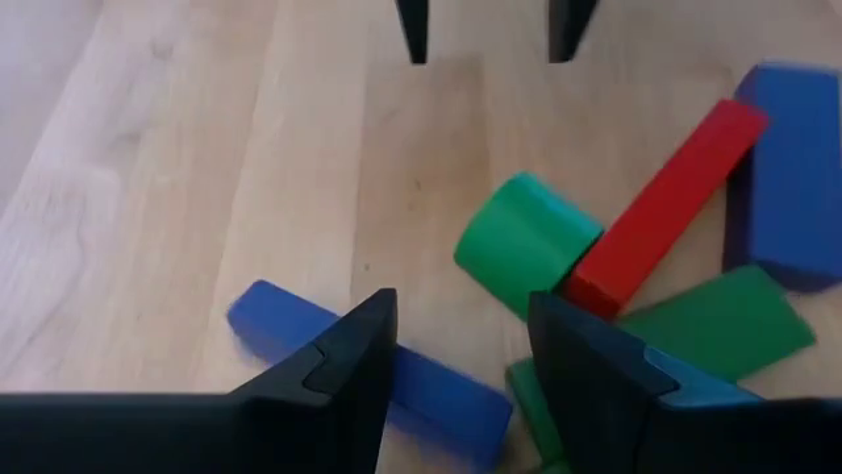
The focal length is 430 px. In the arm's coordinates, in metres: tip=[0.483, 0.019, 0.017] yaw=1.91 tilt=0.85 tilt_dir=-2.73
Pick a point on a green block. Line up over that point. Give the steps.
Green block: at (528, 237)
Going straight down, the gripper lands at: (464, 336)
Error right in the picture ≈ 0.018 m
Error up in the picture ≈ 0.021 m
Picture right, in the arm's axes = (cos(yaw), sin(yaw)) = (cos(1.91), sin(1.91)) = (-0.333, 0.943)
Picture up, in the arm's axes = (-sin(yaw), cos(yaw)) = (-0.943, -0.333)
Move = error right × picture right + error up × picture up = 0.018 × (-0.333, 0.943) + 0.021 × (-0.943, -0.333) = (-0.026, 0.010) m
Target = tip + move = (0.483, 0.019) + (-0.026, 0.010) = (0.457, 0.029) m
Distance to move = √((-0.026)² + 0.010²) = 0.028 m
Lined up before the move (within 0.02 m)? 0.028 ≥ 0.02, so no
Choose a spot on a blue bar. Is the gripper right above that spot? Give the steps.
Blue bar: at (454, 412)
Going straight down, the gripper lands at: (464, 336)
Error right in the picture ≈ -0.003 m
Error up in the picture ≈ -0.024 m
Picture right, in the arm's axes = (cos(yaw), sin(yaw)) = (cos(1.91), sin(1.91)) = (-0.333, 0.943)
Picture up, in the arm's axes = (-sin(yaw), cos(yaw)) = (-0.943, -0.333)
Move = error right × picture right + error up × picture up = -0.003 × (-0.333, 0.943) + (-0.024) × (-0.943, -0.333) = (0.024, 0.005) m
Target = tip + move = (0.483, 0.019) + (0.024, 0.005) = (0.507, 0.024) m
Distance to move = √(0.024² + 0.005²) = 0.025 m
Lined up (within 0.02 m)? 0.025 ≥ 0.02, so no
